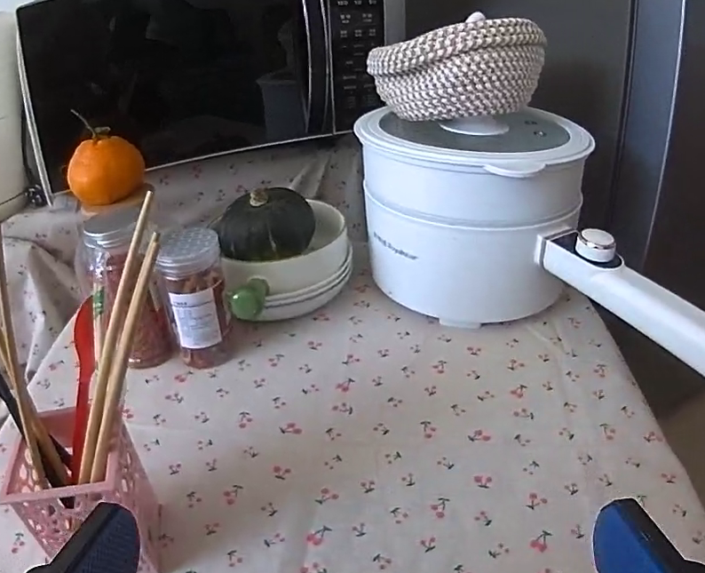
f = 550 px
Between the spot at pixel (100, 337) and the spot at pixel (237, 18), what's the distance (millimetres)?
It's about 460 millimetres.

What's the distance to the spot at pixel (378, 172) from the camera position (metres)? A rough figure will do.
0.50 metres, roughly.

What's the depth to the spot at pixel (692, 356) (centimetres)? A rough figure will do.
That's 35 centimetres.

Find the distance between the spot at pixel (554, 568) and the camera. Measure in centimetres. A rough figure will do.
Its depth is about 30 centimetres.

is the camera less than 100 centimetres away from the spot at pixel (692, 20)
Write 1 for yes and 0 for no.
1

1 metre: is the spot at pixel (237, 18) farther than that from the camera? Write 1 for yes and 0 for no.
0

